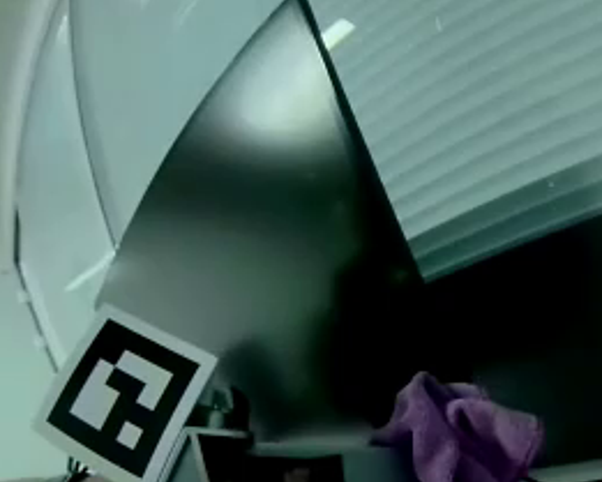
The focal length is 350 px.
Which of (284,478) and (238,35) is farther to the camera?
(238,35)

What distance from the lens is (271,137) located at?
254 millimetres

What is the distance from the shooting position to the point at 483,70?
0.969 feet

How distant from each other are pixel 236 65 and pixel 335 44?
0.188m

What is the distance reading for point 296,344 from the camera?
0.265 meters

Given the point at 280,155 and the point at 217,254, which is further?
the point at 217,254

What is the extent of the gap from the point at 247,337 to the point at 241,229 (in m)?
0.088

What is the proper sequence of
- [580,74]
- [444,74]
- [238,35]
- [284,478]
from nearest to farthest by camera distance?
[284,478]
[580,74]
[444,74]
[238,35]

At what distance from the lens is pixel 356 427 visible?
0.238m

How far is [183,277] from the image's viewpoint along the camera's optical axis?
357mm

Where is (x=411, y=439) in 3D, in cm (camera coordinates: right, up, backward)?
(5.0, -10.1, -15.6)

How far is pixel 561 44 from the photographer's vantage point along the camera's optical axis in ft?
0.792

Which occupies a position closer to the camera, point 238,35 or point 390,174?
point 390,174

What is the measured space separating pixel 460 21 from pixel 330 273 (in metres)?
0.280

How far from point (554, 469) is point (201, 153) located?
17.32 inches

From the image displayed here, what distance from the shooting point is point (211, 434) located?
13.4cm

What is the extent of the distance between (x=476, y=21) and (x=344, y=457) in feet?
1.236

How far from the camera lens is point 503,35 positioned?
27.9 cm

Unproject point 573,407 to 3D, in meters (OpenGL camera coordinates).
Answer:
(0.227, -0.144, -0.216)

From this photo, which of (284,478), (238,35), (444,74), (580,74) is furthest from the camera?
(238,35)

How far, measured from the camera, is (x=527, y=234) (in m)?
0.276

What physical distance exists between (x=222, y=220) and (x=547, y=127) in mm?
285

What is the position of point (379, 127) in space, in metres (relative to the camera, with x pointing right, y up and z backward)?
(0.076, 0.122, -0.377)
